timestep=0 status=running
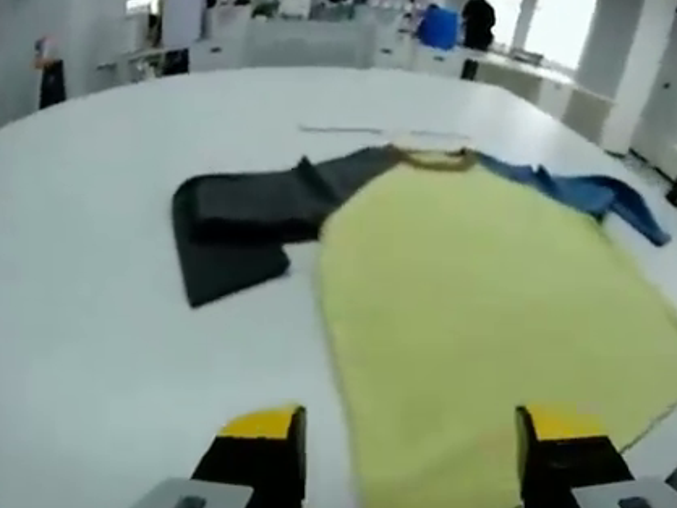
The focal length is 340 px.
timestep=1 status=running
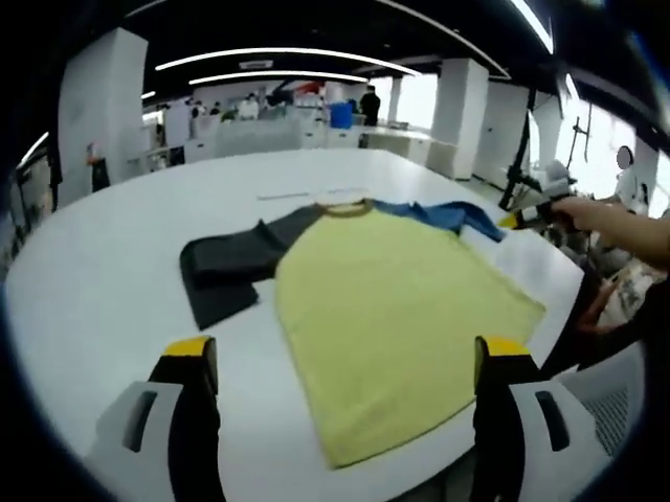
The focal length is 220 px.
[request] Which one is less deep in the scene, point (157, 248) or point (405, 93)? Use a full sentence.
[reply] When point (157, 248) and point (405, 93) are compared by distance to the camera, the closer is point (157, 248).
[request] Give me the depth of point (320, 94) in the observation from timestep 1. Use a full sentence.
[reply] The range from the camera to point (320, 94) in the observation from timestep 1 is 5.299 m.
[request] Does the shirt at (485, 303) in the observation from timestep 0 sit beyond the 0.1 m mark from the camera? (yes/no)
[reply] yes
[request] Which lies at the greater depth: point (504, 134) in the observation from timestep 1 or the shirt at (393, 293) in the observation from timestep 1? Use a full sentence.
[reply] Of point (504, 134) in the observation from timestep 1 and the shirt at (393, 293) in the observation from timestep 1, the camera is farther from point (504, 134) in the observation from timestep 1.
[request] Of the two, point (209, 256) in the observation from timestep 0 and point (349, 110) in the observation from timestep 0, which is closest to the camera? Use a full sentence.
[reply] Comparing point (209, 256) in the observation from timestep 0 and point (349, 110) in the observation from timestep 0, the smaller distance from the camera belongs to point (209, 256) in the observation from timestep 0.
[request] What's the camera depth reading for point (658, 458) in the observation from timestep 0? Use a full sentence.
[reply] Relative to the camera, point (658, 458) in the observation from timestep 0 sits at a depth of 0.127 m.
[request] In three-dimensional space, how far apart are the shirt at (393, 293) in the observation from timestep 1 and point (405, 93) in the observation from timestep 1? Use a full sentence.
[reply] The distance of the shirt at (393, 293) in the observation from timestep 1 from point (405, 93) in the observation from timestep 1 is about 6.389 m.
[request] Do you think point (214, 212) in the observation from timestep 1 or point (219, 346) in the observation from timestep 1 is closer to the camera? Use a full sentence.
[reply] The nearer to the camera, of point (214, 212) in the observation from timestep 1 and point (219, 346) in the observation from timestep 1, is point (219, 346) in the observation from timestep 1.
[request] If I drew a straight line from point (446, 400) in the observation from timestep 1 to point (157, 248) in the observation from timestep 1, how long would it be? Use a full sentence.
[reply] From point (446, 400) in the observation from timestep 1 to point (157, 248) in the observation from timestep 1 it is 0.490 m.
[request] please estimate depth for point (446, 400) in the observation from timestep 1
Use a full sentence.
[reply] Point (446, 400) in the observation from timestep 1 lies at roughly 0.158 m from the camera.
